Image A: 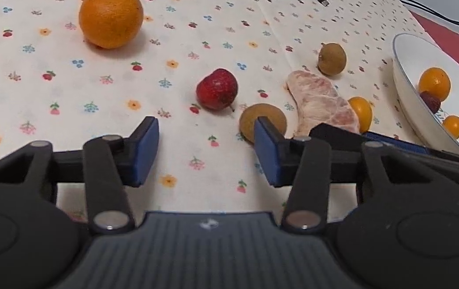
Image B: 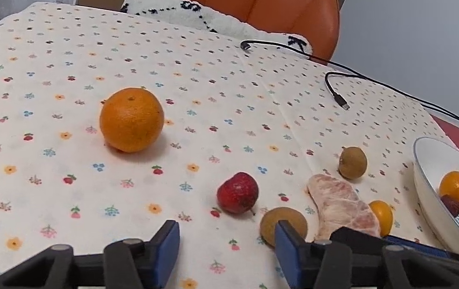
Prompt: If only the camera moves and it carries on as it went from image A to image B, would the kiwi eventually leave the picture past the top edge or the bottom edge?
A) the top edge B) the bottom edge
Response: B

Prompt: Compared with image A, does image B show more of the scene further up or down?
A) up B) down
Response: A

